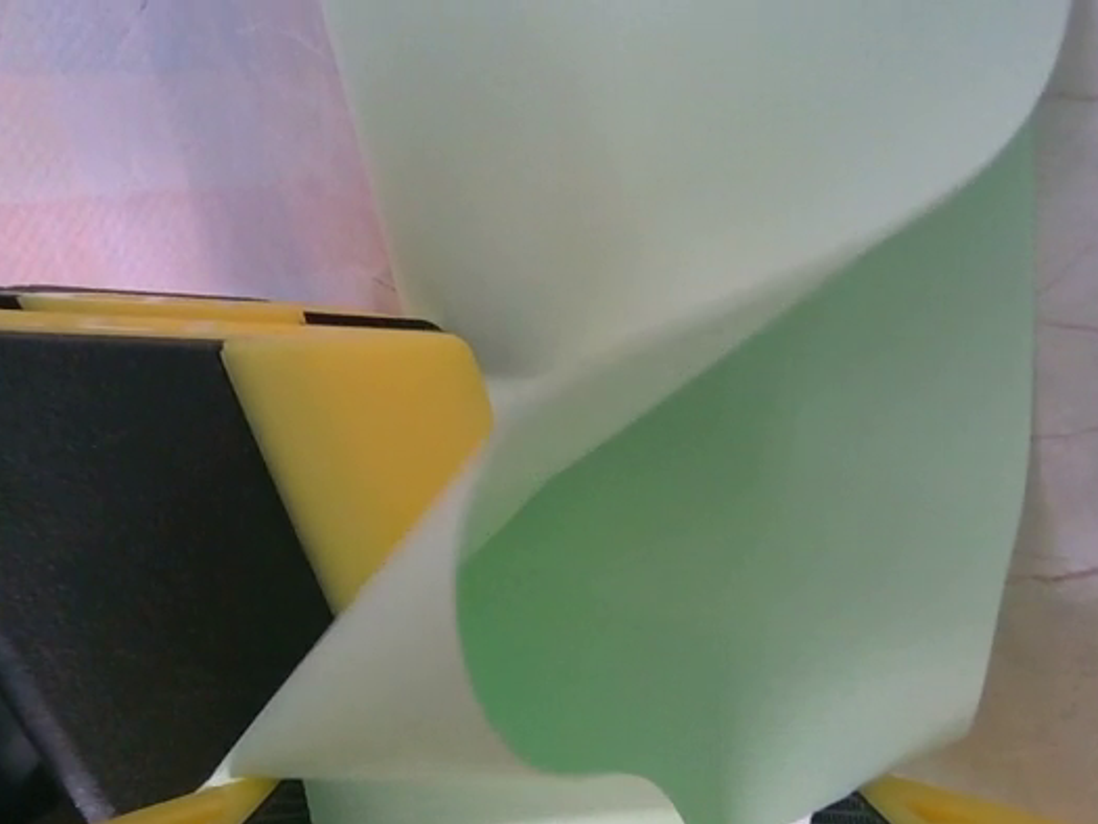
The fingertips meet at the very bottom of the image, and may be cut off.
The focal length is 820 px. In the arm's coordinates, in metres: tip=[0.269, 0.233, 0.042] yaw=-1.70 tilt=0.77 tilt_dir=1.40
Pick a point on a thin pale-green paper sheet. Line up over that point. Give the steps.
Thin pale-green paper sheet: pixel (703, 590)
Spot straight below the gripper: (559, 814)
Gap right in the picture ≈ 0.004 m
Gap up in the picture ≈ 0.023 m
Picture right, in the arm's axes = (cos(yaw), sin(yaw)) = (cos(-1.70), sin(-1.70)) = (-0.129, -0.992)
Picture up, in the arm's axes = (-sin(yaw), cos(yaw)) = (0.992, -0.129)
Move = gap right × picture right + gap up × picture up = 0.004 × (-0.129, -0.992) + 0.023 × (0.992, -0.129) = (0.022, -0.007) m
Goal = tip + move = (0.269, 0.233) + (0.022, -0.007) = (0.291, 0.226) m
Distance to move = √(0.022² + (-0.007)²) = 0.023 m
Already lined up (within 0.02 m)? 0.023 ≥ 0.02, so no
